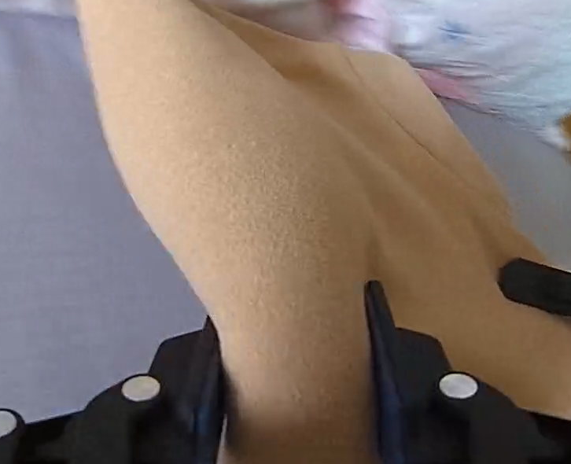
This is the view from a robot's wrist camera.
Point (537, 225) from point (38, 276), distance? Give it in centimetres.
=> Somewhere around 39.7 centimetres.
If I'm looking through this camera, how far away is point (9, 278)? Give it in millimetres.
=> I'd estimate 130 millimetres.
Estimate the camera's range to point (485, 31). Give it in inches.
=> The depth is 13.7 inches.
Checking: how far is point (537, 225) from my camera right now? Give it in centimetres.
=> About 39.2 centimetres.
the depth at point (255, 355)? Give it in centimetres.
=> Around 9.6 centimetres.
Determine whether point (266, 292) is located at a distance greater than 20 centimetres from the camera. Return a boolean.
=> False
